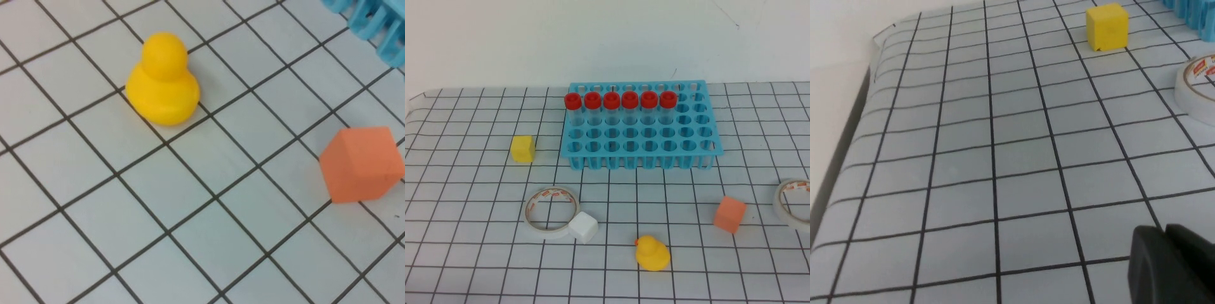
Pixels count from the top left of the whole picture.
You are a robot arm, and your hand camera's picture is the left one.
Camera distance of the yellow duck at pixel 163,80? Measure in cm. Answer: 33.6 centimeters from the camera.
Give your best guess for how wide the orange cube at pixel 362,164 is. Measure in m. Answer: Roughly 0.051 meters.
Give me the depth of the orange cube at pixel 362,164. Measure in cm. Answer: Its depth is about 33.1 centimeters.
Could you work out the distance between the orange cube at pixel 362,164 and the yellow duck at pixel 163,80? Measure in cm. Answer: ~13.7 centimeters
